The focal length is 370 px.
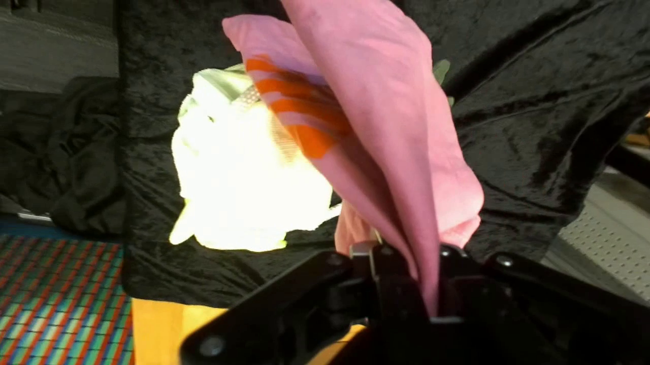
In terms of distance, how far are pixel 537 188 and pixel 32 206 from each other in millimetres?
1498

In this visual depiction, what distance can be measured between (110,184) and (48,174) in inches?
7.63

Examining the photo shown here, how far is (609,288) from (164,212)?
1.162m

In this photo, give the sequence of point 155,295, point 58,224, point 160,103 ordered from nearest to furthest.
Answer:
point 160,103 < point 155,295 < point 58,224

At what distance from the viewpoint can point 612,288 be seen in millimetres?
1022

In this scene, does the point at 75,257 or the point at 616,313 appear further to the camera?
the point at 75,257

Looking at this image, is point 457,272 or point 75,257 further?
point 75,257

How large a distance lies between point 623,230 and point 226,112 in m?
1.161

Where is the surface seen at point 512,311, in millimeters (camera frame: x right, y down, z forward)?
(45, 31, 91)

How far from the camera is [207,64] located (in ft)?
1.201

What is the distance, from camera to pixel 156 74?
0.364 m

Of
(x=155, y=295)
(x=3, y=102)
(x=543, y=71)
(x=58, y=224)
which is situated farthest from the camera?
(x=58, y=224)

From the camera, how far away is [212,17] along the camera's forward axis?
13.63 inches

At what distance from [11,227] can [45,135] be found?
13.48 inches

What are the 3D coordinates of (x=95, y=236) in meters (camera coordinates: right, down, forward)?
(-0.815, 0.185, 1.312)

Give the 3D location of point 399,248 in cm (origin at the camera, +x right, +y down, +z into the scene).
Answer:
(2.6, 2.3, 13.5)

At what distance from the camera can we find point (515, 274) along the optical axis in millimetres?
116

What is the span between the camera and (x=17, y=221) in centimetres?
127.4

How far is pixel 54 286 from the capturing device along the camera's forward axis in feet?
3.598

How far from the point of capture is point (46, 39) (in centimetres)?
110.3

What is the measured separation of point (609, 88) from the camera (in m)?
0.440

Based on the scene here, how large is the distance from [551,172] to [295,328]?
0.498 m

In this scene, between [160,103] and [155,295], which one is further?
[155,295]
